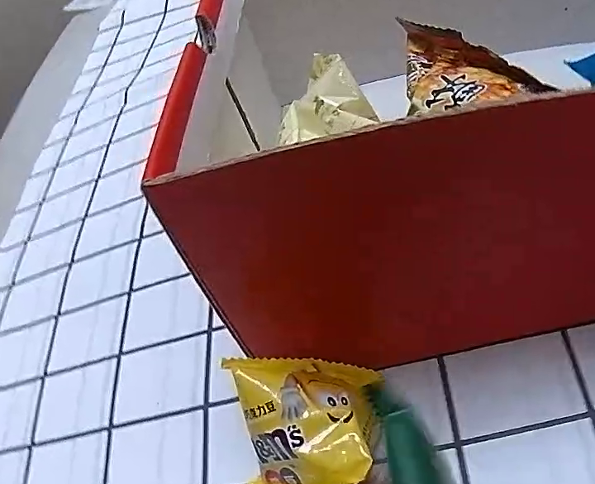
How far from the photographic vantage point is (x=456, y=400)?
0.21 meters

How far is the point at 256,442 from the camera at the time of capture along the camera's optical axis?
185 mm

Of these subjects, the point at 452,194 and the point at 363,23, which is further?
the point at 363,23

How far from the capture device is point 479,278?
188mm

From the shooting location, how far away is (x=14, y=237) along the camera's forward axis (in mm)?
388

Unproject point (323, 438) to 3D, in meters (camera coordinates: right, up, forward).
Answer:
(0.007, -0.057, 0.174)

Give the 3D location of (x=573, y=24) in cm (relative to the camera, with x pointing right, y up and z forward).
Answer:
(15.7, 13.9, 33.3)

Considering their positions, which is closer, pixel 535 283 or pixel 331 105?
pixel 535 283

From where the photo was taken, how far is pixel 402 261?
181mm

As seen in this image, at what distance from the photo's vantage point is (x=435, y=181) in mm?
157

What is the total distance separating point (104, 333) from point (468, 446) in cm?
18.3

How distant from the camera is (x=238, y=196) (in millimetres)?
161

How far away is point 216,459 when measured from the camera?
8.71 inches

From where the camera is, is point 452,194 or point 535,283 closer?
point 452,194

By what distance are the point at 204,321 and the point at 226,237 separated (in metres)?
0.11

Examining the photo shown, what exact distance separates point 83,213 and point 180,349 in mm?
152

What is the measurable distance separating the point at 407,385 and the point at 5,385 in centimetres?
21.0
